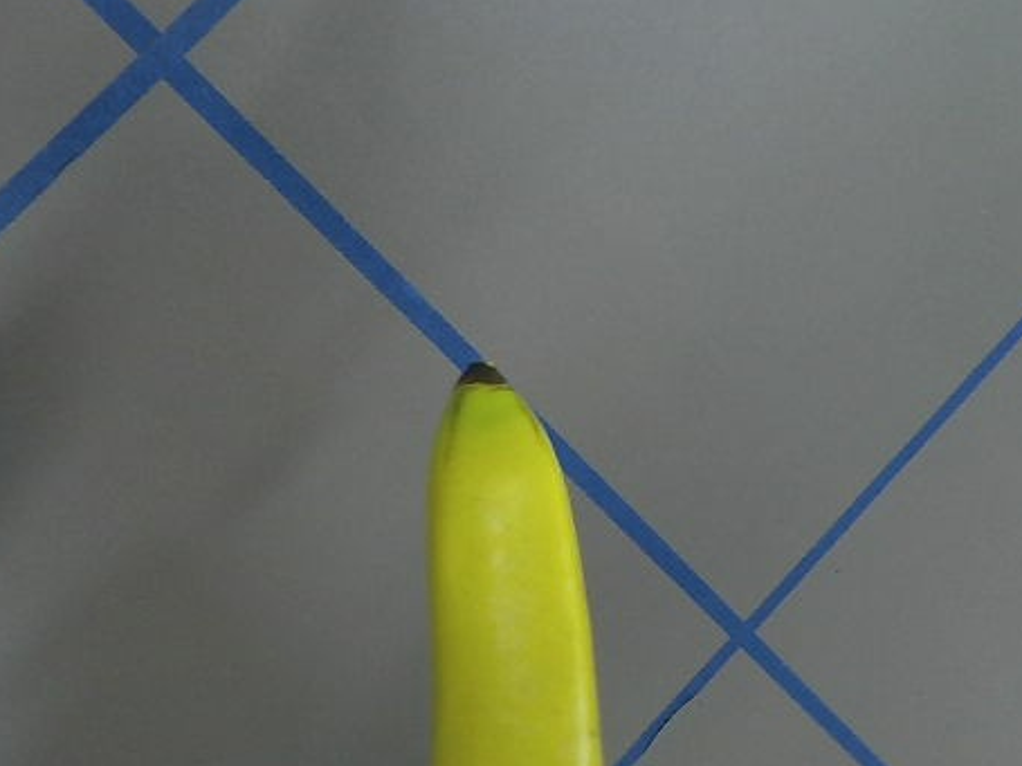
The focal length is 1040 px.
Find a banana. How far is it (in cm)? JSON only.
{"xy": [499, 461], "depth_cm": 23.4}
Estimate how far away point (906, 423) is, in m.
0.523
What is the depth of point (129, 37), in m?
0.334
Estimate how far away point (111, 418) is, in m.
0.366
